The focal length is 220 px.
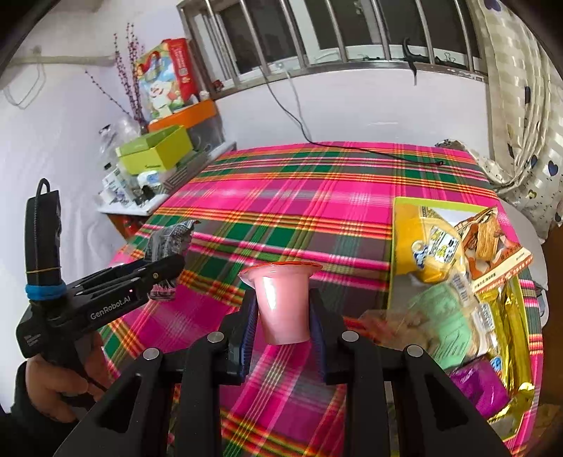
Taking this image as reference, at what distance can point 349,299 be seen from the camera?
21.0 centimetres

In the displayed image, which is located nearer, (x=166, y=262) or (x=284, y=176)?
(x=166, y=262)

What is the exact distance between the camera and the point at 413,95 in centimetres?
45.3

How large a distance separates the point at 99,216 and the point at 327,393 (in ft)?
4.403

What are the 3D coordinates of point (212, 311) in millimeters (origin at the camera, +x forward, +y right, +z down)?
(242, -83, 87)

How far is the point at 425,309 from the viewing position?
0.117 m

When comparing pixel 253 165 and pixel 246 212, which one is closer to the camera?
pixel 246 212

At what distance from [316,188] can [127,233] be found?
1158 mm

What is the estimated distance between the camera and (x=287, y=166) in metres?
0.479

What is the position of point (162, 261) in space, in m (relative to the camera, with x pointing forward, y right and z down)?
(0.174, -0.107, 0.021)

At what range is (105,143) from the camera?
0.601m

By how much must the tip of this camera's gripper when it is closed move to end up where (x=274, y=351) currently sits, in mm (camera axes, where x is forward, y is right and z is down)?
(60, -7, 73)

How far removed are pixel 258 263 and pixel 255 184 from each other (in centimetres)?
22.5

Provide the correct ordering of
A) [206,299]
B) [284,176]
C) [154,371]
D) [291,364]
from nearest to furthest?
[154,371]
[291,364]
[206,299]
[284,176]

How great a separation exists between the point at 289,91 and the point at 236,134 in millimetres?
313

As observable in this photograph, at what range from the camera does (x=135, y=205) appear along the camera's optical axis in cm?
62.9

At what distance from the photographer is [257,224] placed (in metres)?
0.342

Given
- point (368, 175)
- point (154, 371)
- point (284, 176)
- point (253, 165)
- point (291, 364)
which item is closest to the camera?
point (154, 371)

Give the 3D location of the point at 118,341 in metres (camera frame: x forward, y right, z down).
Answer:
(0.232, -0.247, 0.156)

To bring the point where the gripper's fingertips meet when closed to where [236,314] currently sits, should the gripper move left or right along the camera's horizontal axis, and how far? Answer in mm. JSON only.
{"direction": "left", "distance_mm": 21}

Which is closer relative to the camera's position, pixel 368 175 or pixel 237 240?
pixel 237 240

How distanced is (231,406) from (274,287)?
5.79 inches

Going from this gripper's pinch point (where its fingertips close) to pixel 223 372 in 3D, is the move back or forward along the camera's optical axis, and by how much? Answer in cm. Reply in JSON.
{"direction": "back", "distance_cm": 6.5}

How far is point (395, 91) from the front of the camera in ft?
1.561

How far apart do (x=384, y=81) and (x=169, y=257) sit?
0.708 m

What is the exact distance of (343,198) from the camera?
0.337 metres

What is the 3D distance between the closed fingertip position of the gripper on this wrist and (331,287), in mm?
113
